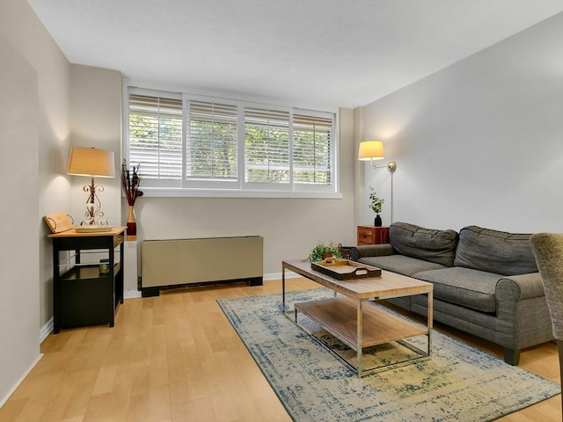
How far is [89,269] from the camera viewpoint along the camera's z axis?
312 centimetres

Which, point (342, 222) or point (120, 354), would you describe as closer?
point (120, 354)

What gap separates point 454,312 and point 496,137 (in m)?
1.77

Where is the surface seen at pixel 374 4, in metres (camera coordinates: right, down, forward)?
(0.71, -1.58, 2.39)

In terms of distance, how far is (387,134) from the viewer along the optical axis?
175 inches

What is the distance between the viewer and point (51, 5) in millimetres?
2385

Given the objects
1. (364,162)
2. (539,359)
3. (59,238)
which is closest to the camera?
(539,359)

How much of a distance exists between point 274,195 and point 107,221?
214cm

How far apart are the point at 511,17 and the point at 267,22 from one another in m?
1.99

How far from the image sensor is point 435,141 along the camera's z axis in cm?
369

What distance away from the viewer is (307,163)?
15.9 feet

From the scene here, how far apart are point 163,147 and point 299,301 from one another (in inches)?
101

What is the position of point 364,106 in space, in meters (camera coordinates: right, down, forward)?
(1.31, -1.65, 4.95)

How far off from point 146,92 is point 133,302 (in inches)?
100

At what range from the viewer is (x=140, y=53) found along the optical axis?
314 centimetres

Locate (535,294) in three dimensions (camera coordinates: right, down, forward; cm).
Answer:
(171, 57, 211)

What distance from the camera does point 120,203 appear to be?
360 cm

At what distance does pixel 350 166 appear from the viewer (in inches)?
199

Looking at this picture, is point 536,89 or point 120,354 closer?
point 120,354

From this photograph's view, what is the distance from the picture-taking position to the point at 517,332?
2062 millimetres

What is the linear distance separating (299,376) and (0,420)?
1569mm

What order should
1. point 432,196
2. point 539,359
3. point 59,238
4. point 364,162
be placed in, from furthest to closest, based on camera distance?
point 364,162 → point 432,196 → point 59,238 → point 539,359

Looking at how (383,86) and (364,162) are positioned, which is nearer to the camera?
(383,86)
